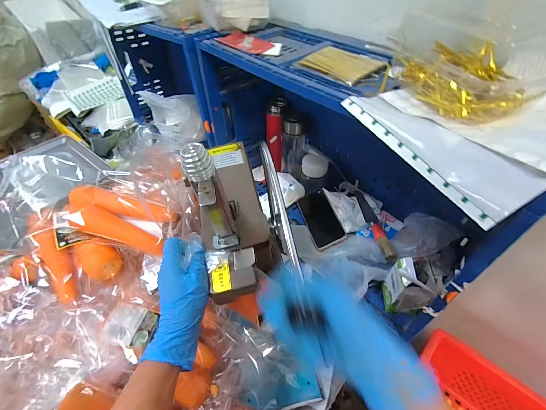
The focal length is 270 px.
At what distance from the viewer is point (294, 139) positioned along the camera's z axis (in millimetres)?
694

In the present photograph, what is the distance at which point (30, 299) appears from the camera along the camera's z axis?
1.349 feet

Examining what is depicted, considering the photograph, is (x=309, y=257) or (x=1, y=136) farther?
(x=1, y=136)

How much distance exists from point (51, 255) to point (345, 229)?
568 mm

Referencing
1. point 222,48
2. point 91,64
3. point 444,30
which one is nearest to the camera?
point 444,30

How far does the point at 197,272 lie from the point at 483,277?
606mm

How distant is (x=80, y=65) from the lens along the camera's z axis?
141.4 centimetres

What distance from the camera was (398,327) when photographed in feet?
1.661

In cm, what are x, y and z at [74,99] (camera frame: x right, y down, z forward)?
(-91.7, -48.6, 125.8)

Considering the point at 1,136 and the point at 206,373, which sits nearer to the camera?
the point at 206,373

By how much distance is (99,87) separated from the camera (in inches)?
51.86

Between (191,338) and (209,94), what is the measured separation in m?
0.500

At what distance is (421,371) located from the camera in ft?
0.803

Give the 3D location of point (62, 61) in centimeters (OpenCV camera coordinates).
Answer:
(-107.8, -73.4, 139.4)

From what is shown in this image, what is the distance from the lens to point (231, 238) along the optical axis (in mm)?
363

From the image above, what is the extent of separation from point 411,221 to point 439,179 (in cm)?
35.1

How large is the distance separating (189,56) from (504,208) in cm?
58.6

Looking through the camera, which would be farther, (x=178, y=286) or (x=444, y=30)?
(x=444, y=30)

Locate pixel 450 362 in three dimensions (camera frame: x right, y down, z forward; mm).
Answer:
(381, 338, 583)

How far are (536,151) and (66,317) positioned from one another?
1.995 ft

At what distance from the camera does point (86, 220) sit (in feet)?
1.510

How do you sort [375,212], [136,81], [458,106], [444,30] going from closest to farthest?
[458,106] < [444,30] < [375,212] < [136,81]

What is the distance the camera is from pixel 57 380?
37.2 cm
